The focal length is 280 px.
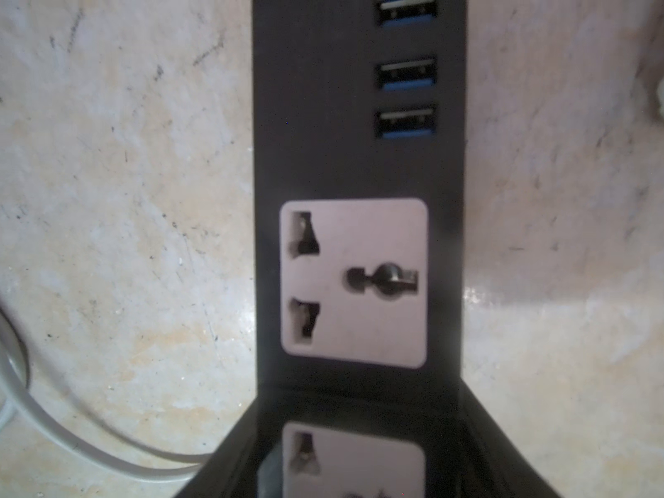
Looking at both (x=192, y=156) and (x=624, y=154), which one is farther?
(x=192, y=156)

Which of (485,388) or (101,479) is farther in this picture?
(101,479)

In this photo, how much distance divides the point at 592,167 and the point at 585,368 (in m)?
0.080

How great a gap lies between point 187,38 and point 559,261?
0.525 feet

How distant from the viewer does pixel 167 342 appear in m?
0.163

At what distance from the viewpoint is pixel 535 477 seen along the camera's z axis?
0.054 metres

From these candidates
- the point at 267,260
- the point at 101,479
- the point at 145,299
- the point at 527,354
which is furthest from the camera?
the point at 101,479

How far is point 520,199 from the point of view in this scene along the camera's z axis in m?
0.095

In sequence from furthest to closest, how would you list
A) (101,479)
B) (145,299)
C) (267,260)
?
1. (101,479)
2. (145,299)
3. (267,260)

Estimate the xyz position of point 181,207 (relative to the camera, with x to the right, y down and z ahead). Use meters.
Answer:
(-0.067, -0.018, 0.132)

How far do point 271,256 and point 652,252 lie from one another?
0.434 ft

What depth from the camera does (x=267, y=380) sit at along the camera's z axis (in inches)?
2.80

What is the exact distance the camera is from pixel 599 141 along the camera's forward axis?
84 millimetres

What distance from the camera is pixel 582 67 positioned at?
7.9 centimetres

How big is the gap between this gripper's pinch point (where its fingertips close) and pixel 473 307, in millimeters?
59

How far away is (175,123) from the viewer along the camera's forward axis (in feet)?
0.393

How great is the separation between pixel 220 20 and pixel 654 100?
0.146m

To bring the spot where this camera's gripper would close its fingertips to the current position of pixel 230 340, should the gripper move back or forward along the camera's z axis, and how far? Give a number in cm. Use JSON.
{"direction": "forward", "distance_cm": 5.7}

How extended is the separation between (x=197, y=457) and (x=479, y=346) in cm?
19.0

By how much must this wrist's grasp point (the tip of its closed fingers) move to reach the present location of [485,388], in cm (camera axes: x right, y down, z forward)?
(6.1, 1.2, 2.9)

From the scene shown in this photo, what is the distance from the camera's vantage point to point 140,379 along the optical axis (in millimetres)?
179

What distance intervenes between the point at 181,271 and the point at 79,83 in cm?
8.2

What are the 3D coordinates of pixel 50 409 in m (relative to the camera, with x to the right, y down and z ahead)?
(-0.188, 0.101, 0.211)

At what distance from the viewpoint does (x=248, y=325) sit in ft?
0.478

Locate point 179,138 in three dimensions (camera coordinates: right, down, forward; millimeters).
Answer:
(-62, -42, 122)

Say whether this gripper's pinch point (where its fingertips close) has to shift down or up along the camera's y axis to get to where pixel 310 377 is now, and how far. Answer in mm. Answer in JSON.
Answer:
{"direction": "up", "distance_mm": 21}

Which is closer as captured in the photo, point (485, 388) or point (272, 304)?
point (272, 304)
